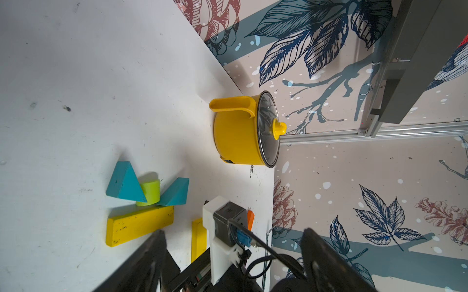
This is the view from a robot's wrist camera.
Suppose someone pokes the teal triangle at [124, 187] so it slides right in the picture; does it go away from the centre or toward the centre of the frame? toward the centre
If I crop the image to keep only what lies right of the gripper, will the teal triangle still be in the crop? no
